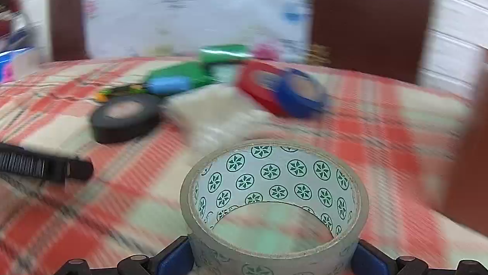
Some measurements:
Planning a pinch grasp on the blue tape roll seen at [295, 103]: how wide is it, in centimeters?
About 5.2 cm.
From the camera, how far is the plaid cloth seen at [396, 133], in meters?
0.274 m from the camera.
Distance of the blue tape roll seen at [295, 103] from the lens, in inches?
The blue tape roll seen at [295, 103] sits about 10.6 in away.
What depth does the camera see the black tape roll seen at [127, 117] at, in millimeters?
Roughly 233 mm from the viewpoint.
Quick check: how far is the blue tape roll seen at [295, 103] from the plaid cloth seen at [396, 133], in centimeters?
That's roughly 10.8 cm.
